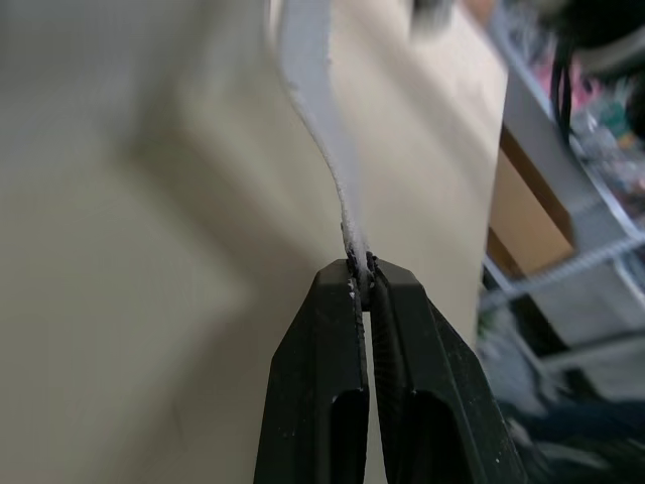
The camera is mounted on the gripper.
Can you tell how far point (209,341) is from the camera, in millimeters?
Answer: 86 millimeters
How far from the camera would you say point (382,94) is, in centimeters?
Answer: 20.2 centimeters
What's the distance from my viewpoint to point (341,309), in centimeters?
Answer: 7.2 centimeters
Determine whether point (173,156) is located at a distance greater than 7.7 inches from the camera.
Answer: no
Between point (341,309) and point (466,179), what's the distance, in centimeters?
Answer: 17.5 centimeters
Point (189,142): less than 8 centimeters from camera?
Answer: no
